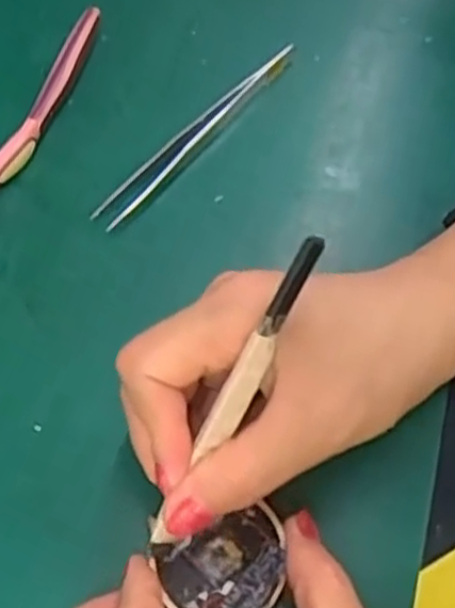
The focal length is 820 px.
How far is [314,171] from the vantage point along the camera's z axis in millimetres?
354

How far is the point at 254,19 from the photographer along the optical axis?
0.388m

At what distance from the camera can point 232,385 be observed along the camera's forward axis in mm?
244

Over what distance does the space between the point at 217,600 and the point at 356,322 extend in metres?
0.097

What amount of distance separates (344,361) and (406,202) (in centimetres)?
12.0

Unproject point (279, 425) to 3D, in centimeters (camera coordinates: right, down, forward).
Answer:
(1.5, 3.6, 24.8)

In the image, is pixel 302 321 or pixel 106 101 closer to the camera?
pixel 302 321

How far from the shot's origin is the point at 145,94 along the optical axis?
0.373 metres

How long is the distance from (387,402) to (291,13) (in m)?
0.216

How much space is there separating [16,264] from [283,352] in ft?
0.432

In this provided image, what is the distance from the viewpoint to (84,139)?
36.2 centimetres

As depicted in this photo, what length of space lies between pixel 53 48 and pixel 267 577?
0.260 m

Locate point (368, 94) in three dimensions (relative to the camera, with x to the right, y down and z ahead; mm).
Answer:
(65, -96, 373)

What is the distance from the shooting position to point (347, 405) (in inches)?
9.94

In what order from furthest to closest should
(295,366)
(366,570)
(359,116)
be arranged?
1. (359,116)
2. (366,570)
3. (295,366)

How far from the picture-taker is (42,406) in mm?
296

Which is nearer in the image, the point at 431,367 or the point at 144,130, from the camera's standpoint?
the point at 431,367

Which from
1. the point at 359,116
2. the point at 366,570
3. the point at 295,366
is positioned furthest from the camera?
the point at 359,116

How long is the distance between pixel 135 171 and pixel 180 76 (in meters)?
0.068

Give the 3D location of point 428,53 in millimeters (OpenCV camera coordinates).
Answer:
(96, -120, 387)

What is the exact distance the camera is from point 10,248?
1.076 feet

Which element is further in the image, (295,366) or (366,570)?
(366,570)

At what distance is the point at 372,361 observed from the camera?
0.253 meters
